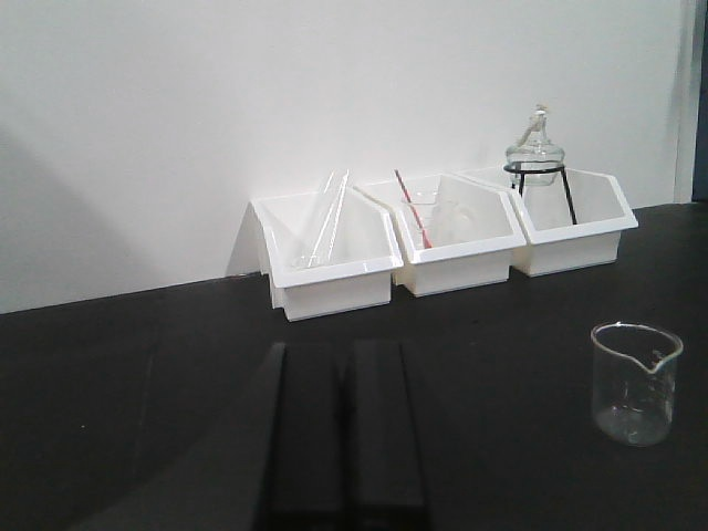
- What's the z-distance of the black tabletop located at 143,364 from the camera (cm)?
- 57.6 cm.
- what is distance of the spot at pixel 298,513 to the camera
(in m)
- 0.073 m.
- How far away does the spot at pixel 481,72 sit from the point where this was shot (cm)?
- 84.1 cm.
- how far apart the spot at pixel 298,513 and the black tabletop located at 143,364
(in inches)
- 21.7 in.
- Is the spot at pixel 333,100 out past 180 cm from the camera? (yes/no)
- No.
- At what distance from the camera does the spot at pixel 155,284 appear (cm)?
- 79.6 cm.
